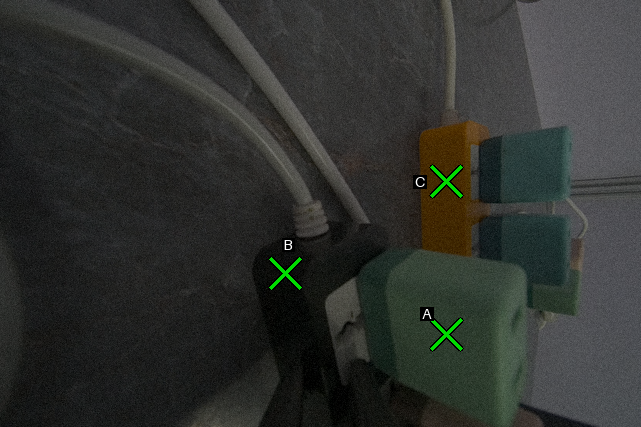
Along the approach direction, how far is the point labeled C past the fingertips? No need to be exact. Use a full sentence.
Moving straight along its axis, the tool tip reaches the level of the point labeled C after 11 cm.
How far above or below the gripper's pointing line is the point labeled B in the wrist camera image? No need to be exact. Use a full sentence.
Aligning the fingers with the point labeled B, as seen in the wrist camera, takes a vertical move of 4 cm up.
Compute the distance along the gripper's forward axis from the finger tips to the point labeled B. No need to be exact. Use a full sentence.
The forward offset of the point labeled B from the gripper's fingertips along the approach axis is 1 cm.
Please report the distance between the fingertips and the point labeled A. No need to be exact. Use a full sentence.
The gap from the gripper tips to the point labeled A is around 5 cm.
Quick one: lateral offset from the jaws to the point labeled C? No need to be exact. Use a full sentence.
To line the gripper up with the point labeled C, it needs to move 9 cm right.
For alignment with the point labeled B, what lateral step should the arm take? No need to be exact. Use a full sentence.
The lateral shift required before the jaws line up with the point labeled B is 1 cm left.
